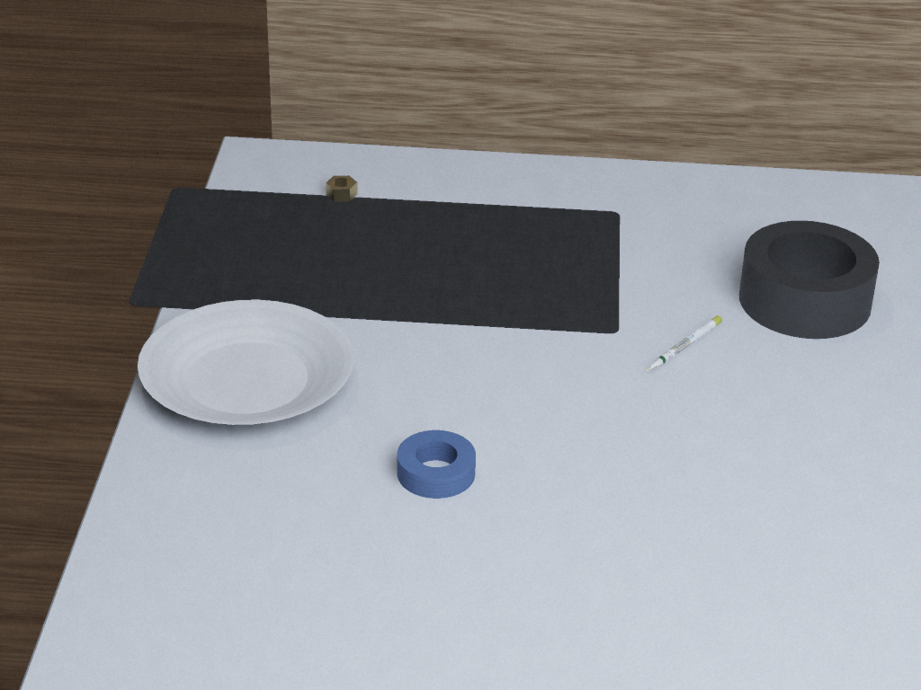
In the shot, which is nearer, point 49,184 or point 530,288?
point 530,288

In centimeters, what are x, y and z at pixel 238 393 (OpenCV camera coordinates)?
(-17.8, 3.9, 154.5)

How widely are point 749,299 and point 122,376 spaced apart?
153.7 cm

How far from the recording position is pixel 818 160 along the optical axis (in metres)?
2.232

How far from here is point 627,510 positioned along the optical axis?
4.727 ft

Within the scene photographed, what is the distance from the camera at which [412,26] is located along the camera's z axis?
7.134 feet

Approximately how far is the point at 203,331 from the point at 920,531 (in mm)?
602

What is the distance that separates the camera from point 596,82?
7.206 ft

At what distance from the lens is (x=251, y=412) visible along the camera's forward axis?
4.999ft

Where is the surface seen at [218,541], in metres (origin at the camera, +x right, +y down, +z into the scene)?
(-0.177, 0.144, 1.403)

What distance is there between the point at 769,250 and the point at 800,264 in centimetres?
4.7

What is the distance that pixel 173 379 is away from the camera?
5.084 ft

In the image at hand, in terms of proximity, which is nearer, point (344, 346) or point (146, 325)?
point (344, 346)

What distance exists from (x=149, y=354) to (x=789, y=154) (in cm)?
95.2

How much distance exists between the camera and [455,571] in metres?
1.381

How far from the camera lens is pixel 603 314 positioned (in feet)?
5.430

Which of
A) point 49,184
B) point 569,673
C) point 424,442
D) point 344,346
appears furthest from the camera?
point 49,184

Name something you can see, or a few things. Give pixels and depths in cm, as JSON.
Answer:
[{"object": "pen", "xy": [686, 341], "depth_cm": 161.3}, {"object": "plate", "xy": [245, 362], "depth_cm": 157.9}]
